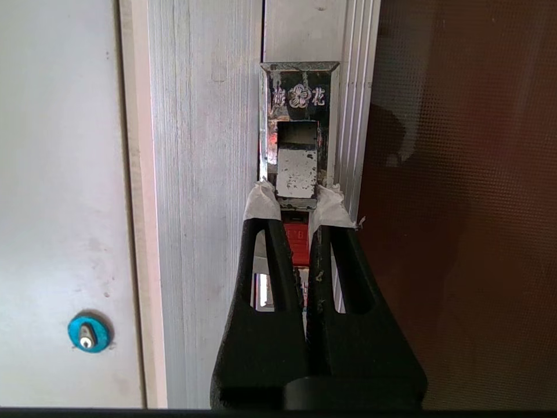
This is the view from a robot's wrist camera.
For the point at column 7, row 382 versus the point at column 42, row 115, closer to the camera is the point at column 42, row 115.
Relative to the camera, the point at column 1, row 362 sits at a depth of 17 inches.
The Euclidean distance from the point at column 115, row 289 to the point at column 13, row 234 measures 5 inches.
